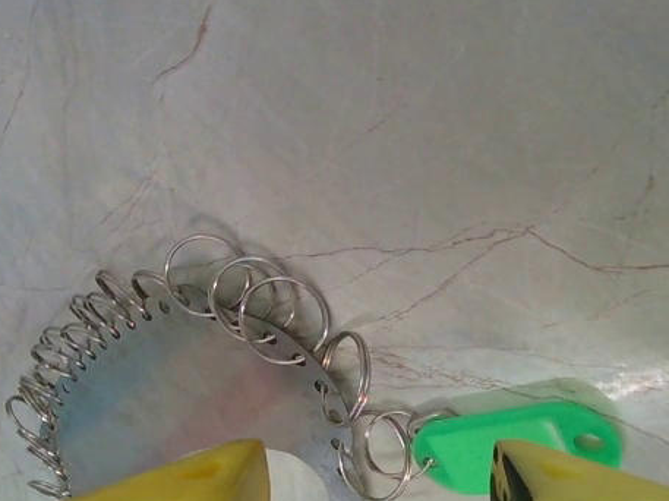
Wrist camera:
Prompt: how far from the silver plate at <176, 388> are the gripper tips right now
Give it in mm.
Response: 116 millimeters.

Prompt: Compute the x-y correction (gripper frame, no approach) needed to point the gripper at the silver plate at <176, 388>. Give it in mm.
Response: Left 65 millimeters; down 51 millimeters.

